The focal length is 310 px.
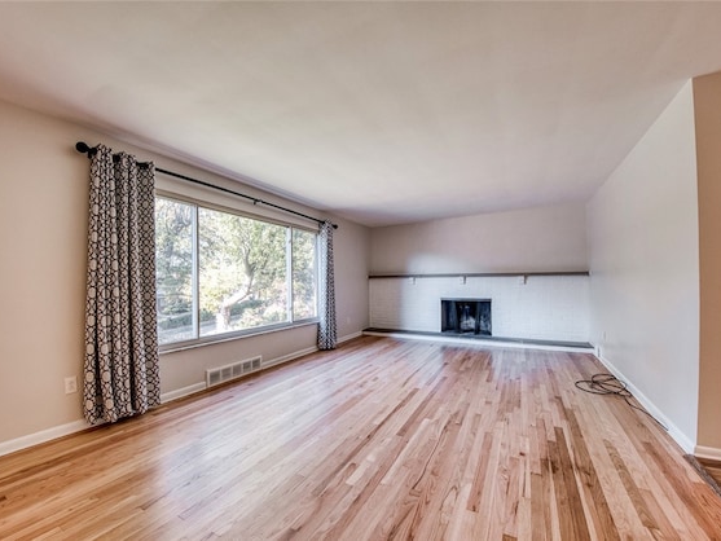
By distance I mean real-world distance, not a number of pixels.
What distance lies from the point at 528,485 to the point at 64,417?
3.13 metres

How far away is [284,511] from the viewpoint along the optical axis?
1.48m

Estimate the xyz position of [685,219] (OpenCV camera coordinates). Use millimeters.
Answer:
(2044, -322, 2070)

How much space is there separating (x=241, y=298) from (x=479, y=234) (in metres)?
4.39

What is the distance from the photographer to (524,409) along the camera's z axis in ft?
8.87

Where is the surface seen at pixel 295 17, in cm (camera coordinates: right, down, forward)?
(-30, -114, 139)

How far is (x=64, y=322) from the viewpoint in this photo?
2.20 meters

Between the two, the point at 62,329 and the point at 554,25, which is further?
the point at 62,329

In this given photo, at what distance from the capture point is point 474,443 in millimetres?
2142

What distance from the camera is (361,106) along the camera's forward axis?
214cm

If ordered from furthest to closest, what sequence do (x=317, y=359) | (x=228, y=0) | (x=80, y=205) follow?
1. (x=317, y=359)
2. (x=80, y=205)
3. (x=228, y=0)

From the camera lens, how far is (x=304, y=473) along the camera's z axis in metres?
1.79

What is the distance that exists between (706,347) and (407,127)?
236cm

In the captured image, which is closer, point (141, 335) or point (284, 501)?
point (284, 501)

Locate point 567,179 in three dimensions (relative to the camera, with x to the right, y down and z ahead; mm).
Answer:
(2524, -1119, 3943)

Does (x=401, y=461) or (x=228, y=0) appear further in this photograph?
(x=401, y=461)

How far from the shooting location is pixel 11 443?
6.36ft

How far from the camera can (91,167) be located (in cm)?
233

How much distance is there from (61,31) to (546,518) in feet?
10.5

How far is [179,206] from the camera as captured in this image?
3.07 meters

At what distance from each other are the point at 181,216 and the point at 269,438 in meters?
2.30

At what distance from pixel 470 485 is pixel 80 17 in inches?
117

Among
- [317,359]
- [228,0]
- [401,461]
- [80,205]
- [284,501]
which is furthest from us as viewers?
[317,359]
